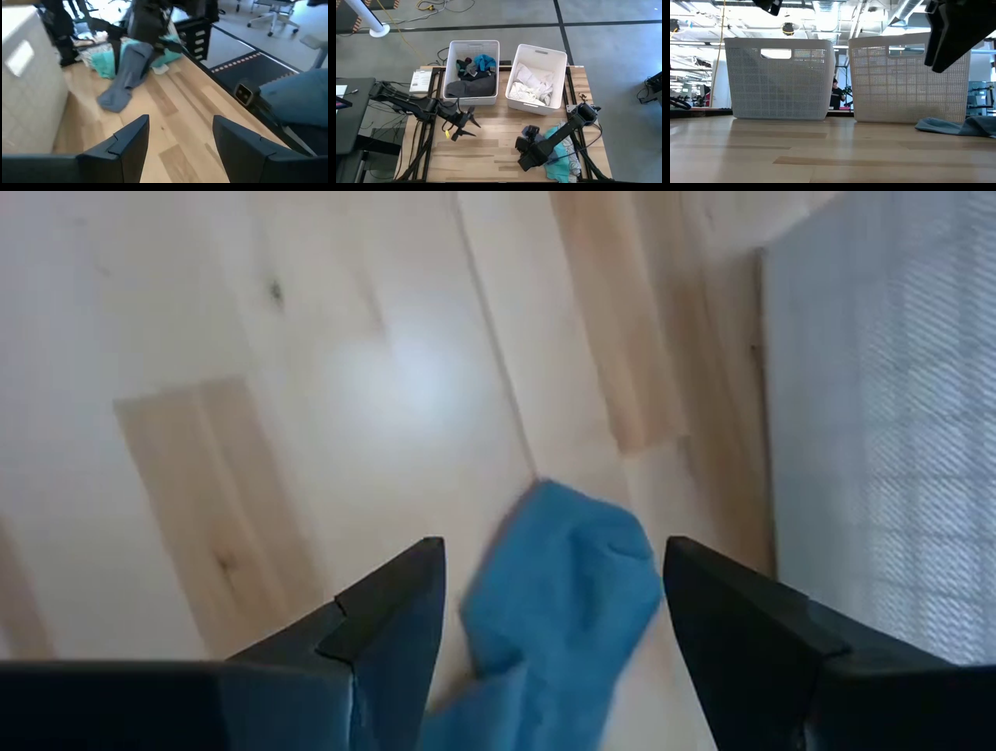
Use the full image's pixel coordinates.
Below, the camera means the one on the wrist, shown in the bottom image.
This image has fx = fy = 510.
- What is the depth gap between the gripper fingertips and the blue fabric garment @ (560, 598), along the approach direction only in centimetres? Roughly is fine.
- Roughly 8 cm.
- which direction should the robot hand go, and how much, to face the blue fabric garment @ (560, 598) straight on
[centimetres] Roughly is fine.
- Right 1 cm, down 7 cm.
